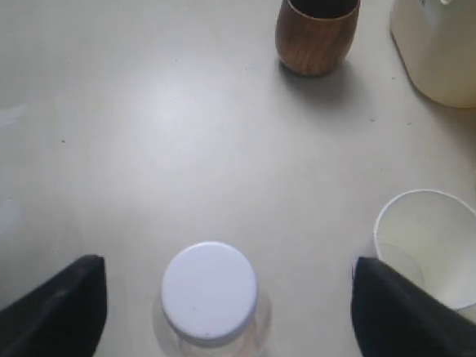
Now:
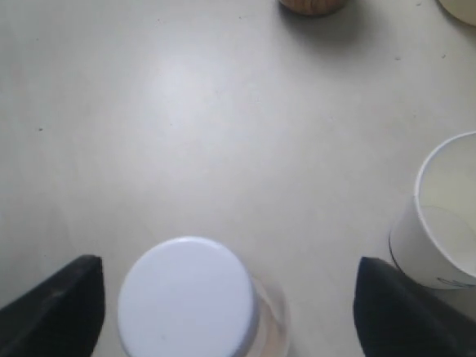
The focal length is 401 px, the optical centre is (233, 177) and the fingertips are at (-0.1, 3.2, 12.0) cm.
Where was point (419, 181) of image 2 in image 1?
[378, 222]
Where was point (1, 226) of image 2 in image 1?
[19, 223]
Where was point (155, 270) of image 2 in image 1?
[189, 263]
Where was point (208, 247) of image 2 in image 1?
[226, 249]
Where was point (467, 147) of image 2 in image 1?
[418, 201]
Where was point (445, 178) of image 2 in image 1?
[400, 223]
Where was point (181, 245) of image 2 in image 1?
[207, 247]
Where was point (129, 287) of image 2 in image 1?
[171, 273]
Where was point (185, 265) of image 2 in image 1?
[210, 261]
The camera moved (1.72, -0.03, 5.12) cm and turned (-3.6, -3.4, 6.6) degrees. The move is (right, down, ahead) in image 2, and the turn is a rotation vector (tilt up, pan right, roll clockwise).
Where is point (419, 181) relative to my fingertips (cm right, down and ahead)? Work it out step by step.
In image 1: (378, 222)
Lens distortion: small, but the parallax is too slight for a reliable depth
Estimated depth ≈ 19.1 cm
Right of the camera ≈ 8.7 cm
Down from the camera ≈ 0.2 cm
From the fingertips = (right, down, depth) - fingertips = (8.7, 0.2, 19.1) - (-0.1, 3.2, 12.0) = (8.8, -3.0, 7.1) cm
Between the fingers? no
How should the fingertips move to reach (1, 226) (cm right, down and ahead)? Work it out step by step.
In image 1: (19, 223)
Lens distortion: small
Without the rotation = (19, 223) rotated by (3.6, 3.4, -6.6) degrees = (55, 219)
Shift in x = 55 - 1 = 54 px
Pixels from centre = 55 - 233 = -178 px
Depth = (focal length · move right - pixels from centre · move ahead) / shift = (401 · 1.72 - (-178) · 5.12) / 54 = (689.72 - (-911.36)) / 54 = 1601.08 / 54 = 29.6 cm
Right of the camera = (x - centre x) · depth / focal length = (1 - 233) · 29.6 / 401 = -17.1 cm
Down from the camera = (y - centre y) · depth / focal length = (226 - 177) · 29.6 / 401 = 3.6 cm
From the fingertips = (right, down, depth) - fingertips = (-17.1, 3.6, 29.6) - (-0.1, 3.2, 12.0) = (-17.0, 0.4, 17.6) cm
Between the fingers? no
